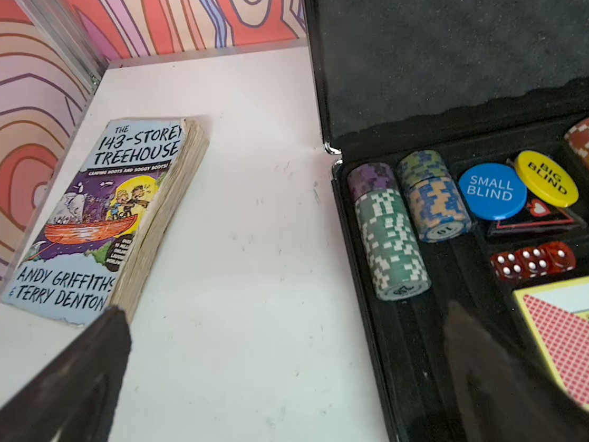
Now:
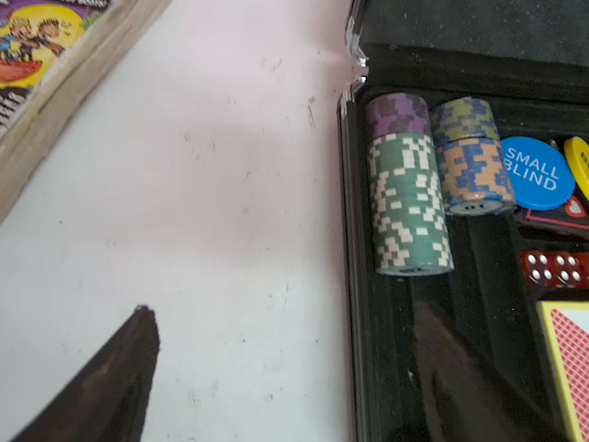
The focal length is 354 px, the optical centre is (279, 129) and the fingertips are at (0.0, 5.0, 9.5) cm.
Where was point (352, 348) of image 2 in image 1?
[374, 362]
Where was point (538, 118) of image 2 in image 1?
[485, 147]
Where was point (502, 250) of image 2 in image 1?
[478, 258]
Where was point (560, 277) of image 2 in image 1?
[528, 268]
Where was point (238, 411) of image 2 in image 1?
[302, 427]
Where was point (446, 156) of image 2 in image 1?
[411, 199]
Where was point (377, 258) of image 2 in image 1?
[373, 287]
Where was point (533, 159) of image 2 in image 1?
[492, 179]
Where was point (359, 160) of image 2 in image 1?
[349, 220]
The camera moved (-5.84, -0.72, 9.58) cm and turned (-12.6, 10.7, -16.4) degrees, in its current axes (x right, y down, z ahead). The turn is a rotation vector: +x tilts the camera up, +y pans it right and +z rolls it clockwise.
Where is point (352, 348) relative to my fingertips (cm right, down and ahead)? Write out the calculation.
In image 1: (374, 362)
Lens distortion: small
Without the rotation = (374, 362) rotated by (12.6, -10.7, 16.4) degrees = (250, 267)
Parallax in x = 250 - 352 = -102 px
Pixels from centre = 250 - 279 = -29 px
Depth = (focal length * move right - pixels from centre * move ahead) / parallax = (354 * (-5.84) - (-29) * 9.58) / (-102) = (-2067.36 - (-277.82)) / (-102) = -1789.54 / (-102) = 17.5 cm
Right of the camera ≈ 3.6 cm
Down from the camera ≈ 10.2 cm
Offset = (right, down, depth) - fingertips = (3.6, 10.2, 17.5) - (0.0, 5.0, 9.5) = (3.6, 5.2, 8.0) cm
Is that point where the fingertips would close? no
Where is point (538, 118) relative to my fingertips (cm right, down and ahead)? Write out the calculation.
In image 1: (485, 147)
Lens distortion: small
Without the rotation = (485, 147) rotated by (12.6, -10.7, 16.4) degrees = (403, 115)
Parallax in x = 403 - 538 = -135 px
Pixels from centre = 403 - 279 = 124 px
Depth = (focal length * move right - pixels from centre * move ahead) / parallax = (354 * (-5.84) - 124 * 9.58) / (-135) = (-2067.36 - 1187.92) / (-135) = -3255.28 / (-135) = 24.1 cm
Right of the camera ≈ 17.6 cm
Down from the camera ≈ -0.6 cm
Offset = (right, down, depth) - fingertips = (17.6, -0.6, 24.1) - (0.0, 5.0, 9.5) = (17.6, -5.6, 14.6) cm
Is that point where the fingertips would close? no
